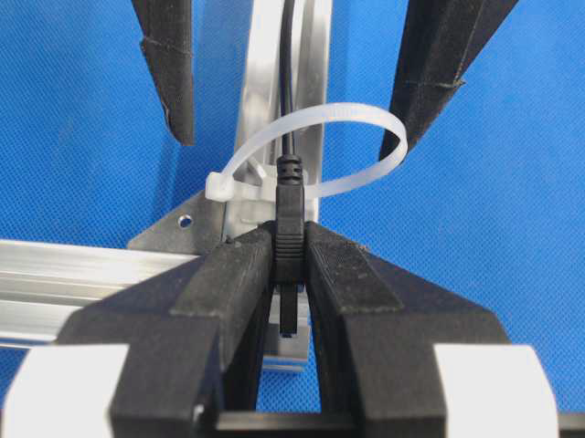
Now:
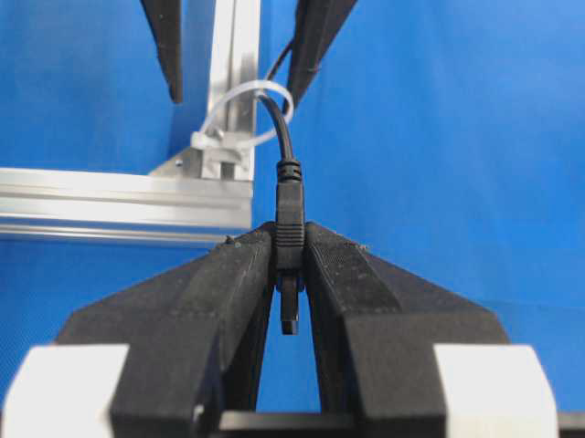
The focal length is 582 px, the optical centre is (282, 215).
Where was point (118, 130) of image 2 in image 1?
[95, 143]
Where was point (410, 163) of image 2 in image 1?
[584, 212]
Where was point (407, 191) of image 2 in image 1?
[578, 264]
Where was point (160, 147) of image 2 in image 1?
[162, 174]
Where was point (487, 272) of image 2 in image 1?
out of view
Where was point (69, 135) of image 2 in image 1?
[15, 151]
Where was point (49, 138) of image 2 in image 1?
out of view
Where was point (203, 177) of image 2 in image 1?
hidden
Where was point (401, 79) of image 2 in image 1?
[566, 57]
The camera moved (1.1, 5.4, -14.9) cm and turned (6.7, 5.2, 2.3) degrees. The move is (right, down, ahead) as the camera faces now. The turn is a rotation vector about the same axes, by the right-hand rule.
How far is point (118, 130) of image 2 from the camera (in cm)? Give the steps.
Match in image 1: (95, 143)
Lens distortion: small
Corrected for the turn = (95, 143) rotated by (-6.7, -5.2, -2.3) degrees = (35, 219)
Parallax in y = 219 - 130 = 89 px
Pixels from centre = 219 - 215 = 4 px
Depth = (focal length · move down - pixels from centre · move ahead) / parallax = (582 · 5.4 - 4 · (-14.9)) / 89 = (3142.8 - (-59.6)) / 89 = 3202.4 / 89 = 36.0 cm
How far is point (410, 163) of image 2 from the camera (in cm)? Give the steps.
Match in image 1: (584, 212)
Lens distortion: small
Corrected for the turn = (584, 212) rotated by (-6.7, -5.2, -2.3) degrees = (522, 268)
Parallax in x = 522 - 410 = 112 px
Pixels from centre = 522 - 282 = 240 px
Depth = (focal length · move right - pixels from centre · move ahead) / parallax = (582 · 1.1 - 240 · (-14.9)) / 112 = (640.2 - (-3576)) / 112 = 4216.2 / 112 = 37.6 cm
